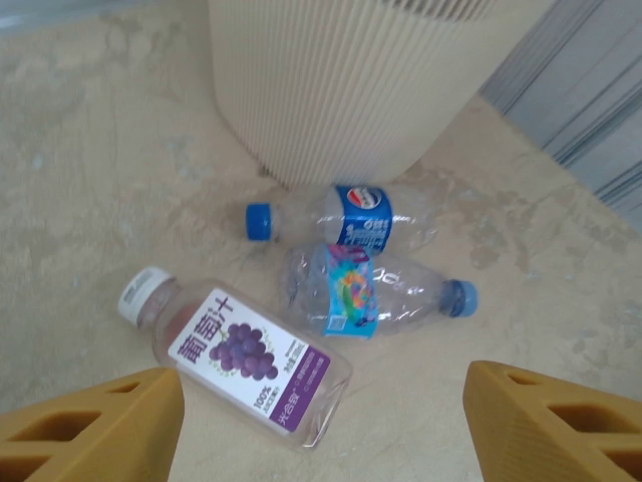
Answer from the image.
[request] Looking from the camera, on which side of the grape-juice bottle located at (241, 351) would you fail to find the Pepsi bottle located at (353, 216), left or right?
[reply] left
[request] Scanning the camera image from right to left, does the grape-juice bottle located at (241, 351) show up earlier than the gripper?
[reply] no
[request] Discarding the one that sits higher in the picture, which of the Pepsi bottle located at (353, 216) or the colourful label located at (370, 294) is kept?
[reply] the colourful label
